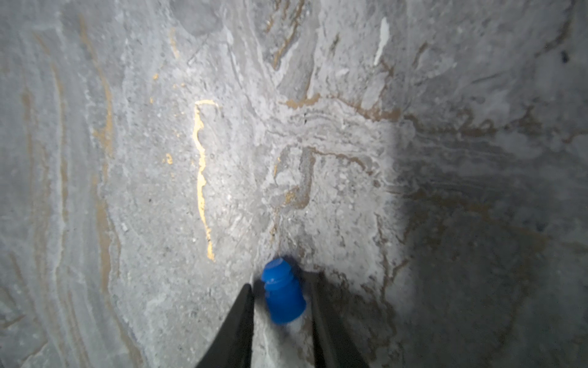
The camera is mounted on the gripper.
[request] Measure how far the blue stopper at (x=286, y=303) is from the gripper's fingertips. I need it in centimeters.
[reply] 1.0 cm
